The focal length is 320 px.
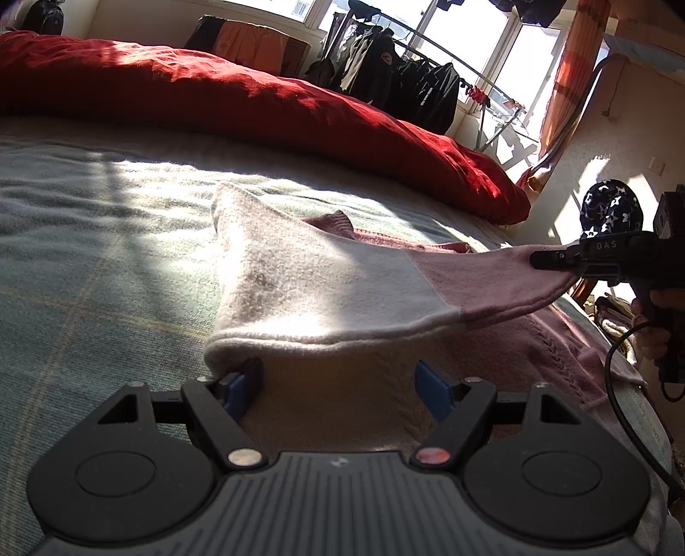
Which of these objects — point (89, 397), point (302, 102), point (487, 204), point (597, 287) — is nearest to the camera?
point (89, 397)

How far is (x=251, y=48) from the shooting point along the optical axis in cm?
121.5

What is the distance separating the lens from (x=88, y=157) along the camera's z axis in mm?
272

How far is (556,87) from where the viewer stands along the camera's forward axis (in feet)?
4.382

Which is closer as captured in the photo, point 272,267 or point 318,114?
point 272,267

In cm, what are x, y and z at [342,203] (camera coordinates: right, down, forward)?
(0.4, -11.8, 42.9)

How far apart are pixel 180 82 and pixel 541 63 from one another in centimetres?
275.3

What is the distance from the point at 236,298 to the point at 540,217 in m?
2.060

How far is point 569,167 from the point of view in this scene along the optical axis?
4.826ft

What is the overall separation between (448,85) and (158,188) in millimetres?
1778

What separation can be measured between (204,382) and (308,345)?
0.056 m

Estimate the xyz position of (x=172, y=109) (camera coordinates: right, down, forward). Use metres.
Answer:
(-0.280, -0.301, 0.420)

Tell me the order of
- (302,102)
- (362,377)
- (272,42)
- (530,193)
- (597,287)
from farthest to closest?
(530,193), (272,42), (597,287), (302,102), (362,377)

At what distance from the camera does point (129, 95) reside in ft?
1.224

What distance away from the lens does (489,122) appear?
2.130 m

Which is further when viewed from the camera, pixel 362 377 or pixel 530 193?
pixel 530 193

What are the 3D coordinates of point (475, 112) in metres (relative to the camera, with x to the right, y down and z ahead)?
(1.188, -1.531, 2.286)

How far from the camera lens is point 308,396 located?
144 mm

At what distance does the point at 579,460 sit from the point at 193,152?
495 mm

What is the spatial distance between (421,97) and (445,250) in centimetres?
175.8

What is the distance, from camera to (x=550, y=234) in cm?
159.8

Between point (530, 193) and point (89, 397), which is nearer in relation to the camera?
point (89, 397)

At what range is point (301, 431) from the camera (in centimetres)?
12.7
